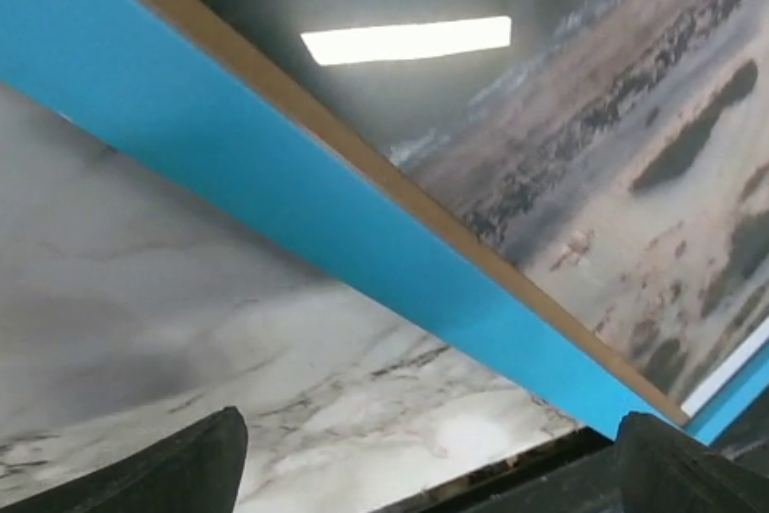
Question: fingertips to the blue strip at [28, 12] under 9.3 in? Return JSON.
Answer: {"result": true}

